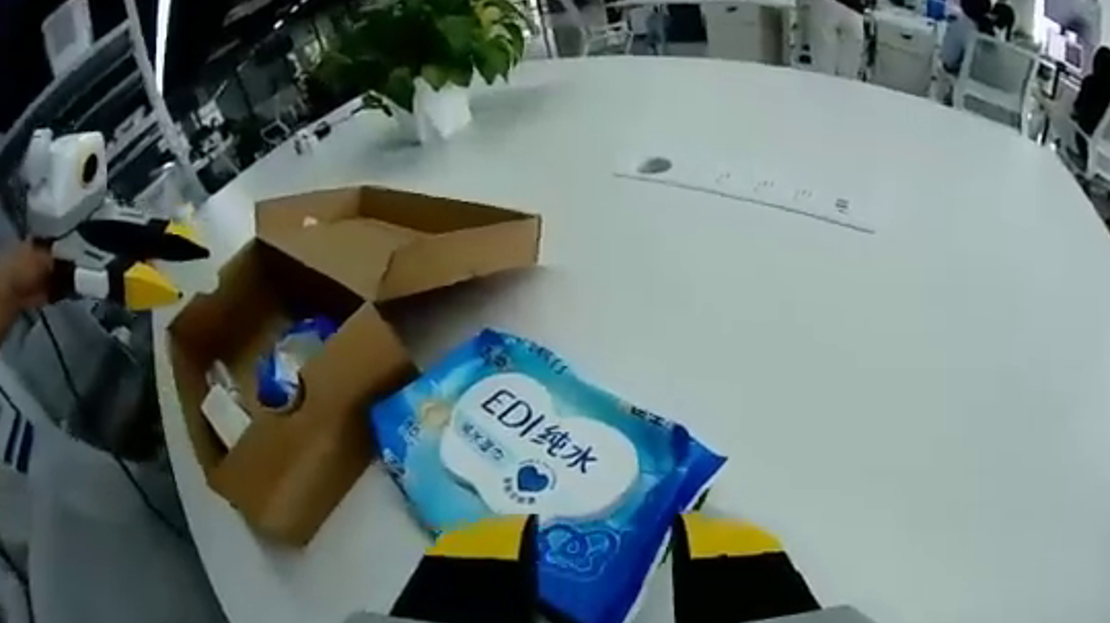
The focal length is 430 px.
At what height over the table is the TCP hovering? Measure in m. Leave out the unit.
0.092
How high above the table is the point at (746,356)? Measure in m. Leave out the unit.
0.000
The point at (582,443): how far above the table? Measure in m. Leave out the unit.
0.038
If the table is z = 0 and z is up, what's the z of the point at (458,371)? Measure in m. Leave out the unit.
0.036
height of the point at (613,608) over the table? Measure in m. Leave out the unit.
0.045
